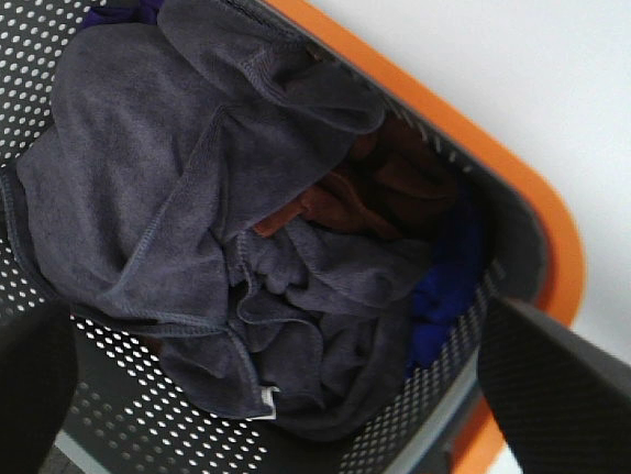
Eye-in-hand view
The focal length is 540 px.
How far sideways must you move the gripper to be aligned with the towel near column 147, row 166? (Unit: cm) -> Left 8.2 cm.
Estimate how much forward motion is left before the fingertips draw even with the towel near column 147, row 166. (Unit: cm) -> 24.3 cm.
